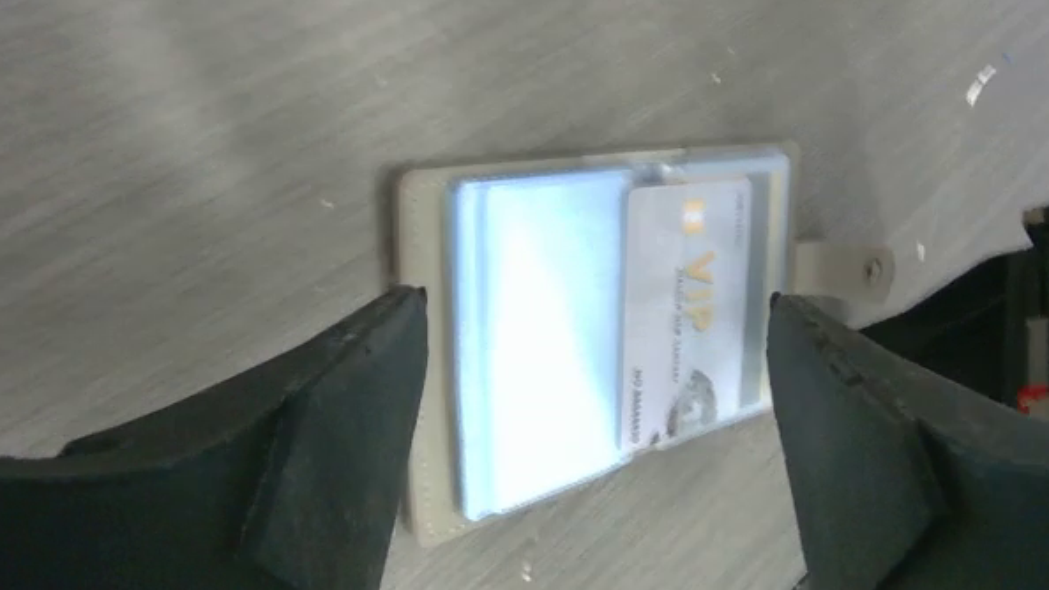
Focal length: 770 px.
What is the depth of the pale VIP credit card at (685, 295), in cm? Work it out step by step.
Physical span ~ 8.5 cm
Endpoints: (681, 435), (689, 184)
Span in pixels = sqrt((689 - 681)**2 + (435 - 184)**2) = 251 px
Depth = focal length * physical span / span in pixels = 770 * 8.5 / 251 = 26.1 cm
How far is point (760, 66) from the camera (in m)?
0.274
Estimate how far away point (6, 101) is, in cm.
14.3
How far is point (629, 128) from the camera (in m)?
0.241
